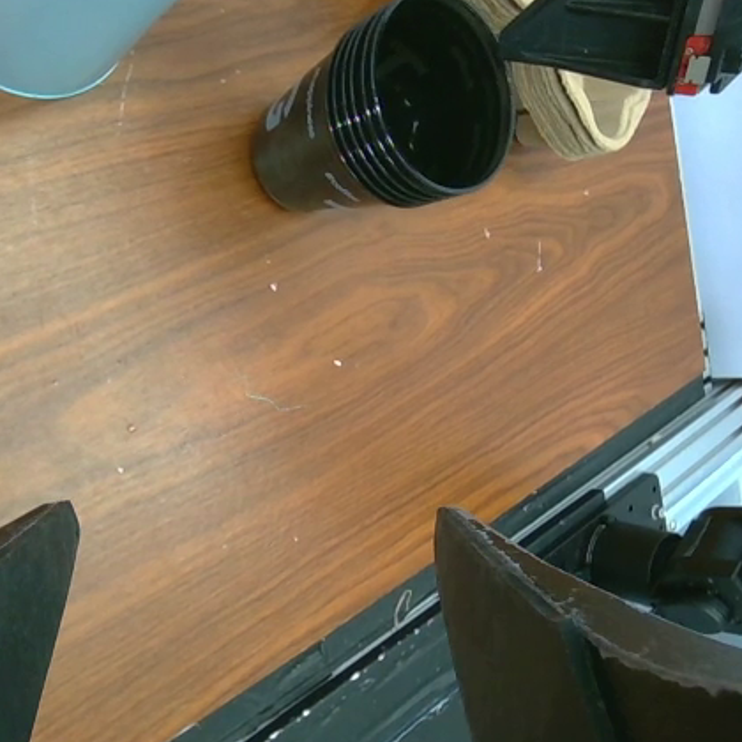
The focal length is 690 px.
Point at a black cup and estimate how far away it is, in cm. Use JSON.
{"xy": [371, 151], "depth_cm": 29.9}
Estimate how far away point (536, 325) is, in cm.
54.1
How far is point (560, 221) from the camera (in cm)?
55.0
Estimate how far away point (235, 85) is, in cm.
38.4
